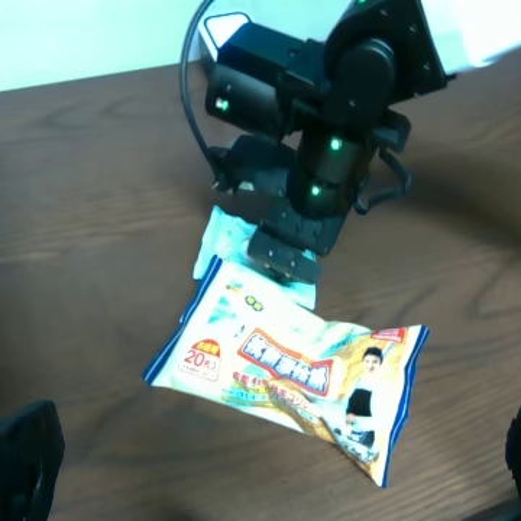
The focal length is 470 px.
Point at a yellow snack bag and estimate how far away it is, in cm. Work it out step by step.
Pixel: (311, 374)
Opposite edges: (185, 311), (407, 408)
Size in pixels = sqrt((407 - 185)^2 + (408 - 311)^2) = 242 px
True size: about 21.8 cm
Distance = focal length * true size / size in pixels = 470 * 21.8 / 242 = 42.3 cm
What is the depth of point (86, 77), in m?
0.711
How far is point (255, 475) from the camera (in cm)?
37.4
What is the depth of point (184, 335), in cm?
43.5
